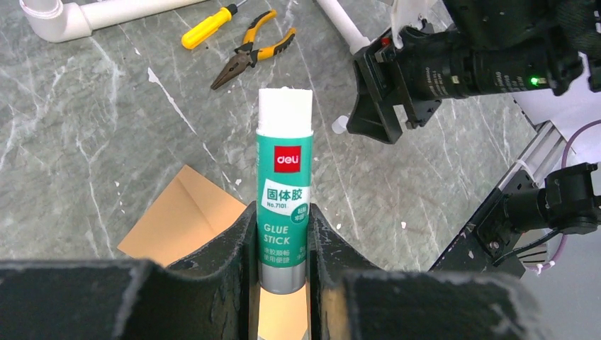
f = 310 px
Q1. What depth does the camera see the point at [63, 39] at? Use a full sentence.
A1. The depth of the point at [63, 39] is 33.1 cm.

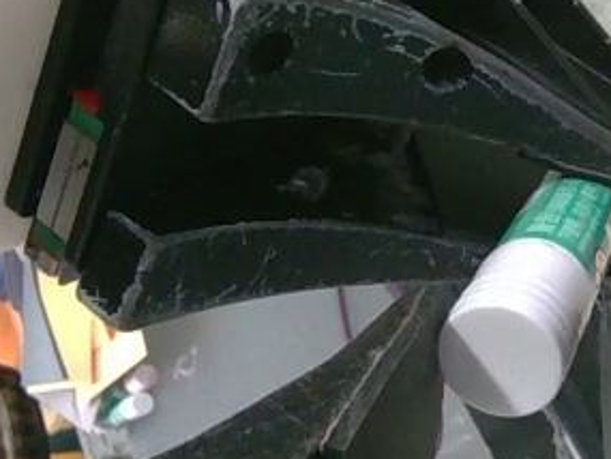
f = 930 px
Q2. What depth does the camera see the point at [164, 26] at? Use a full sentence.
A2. The depth of the point at [164, 26] is 13.8 cm.

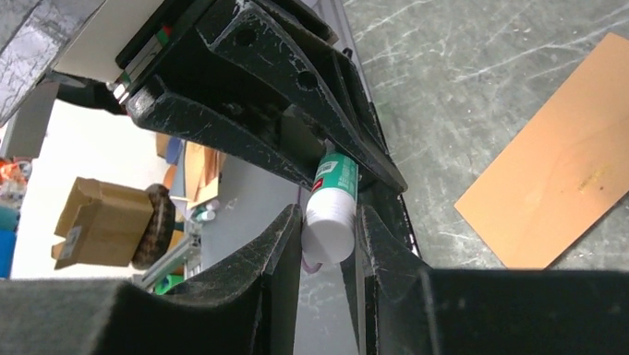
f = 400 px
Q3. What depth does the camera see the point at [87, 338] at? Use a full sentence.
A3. The depth of the point at [87, 338] is 3.4 cm.

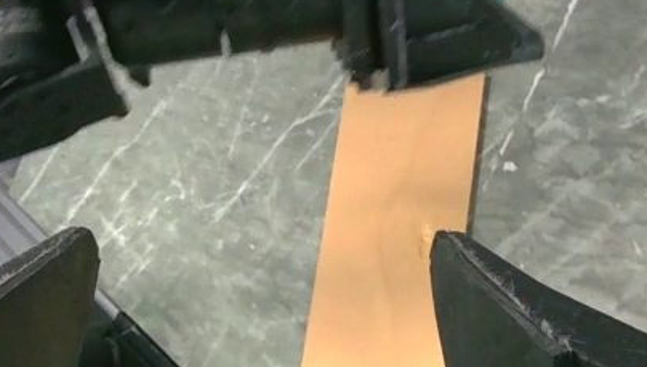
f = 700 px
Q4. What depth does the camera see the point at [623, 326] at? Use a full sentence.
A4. The depth of the point at [623, 326] is 9.2 cm.

